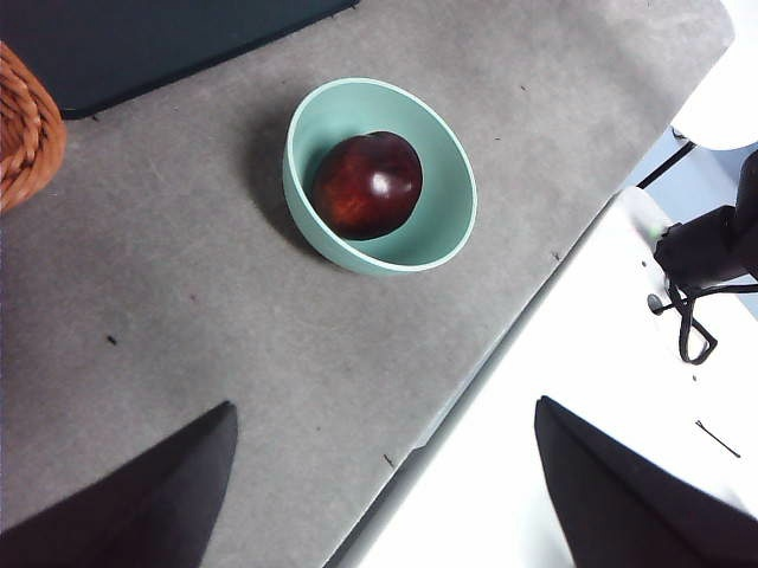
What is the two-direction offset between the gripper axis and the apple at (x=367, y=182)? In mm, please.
Shift 12 mm left and 20 mm up.
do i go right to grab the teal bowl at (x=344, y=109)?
no
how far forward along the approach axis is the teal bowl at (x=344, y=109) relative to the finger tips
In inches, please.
Looks like 9.5 in.
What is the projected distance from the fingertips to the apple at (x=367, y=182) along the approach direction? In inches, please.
7.5 in or so.
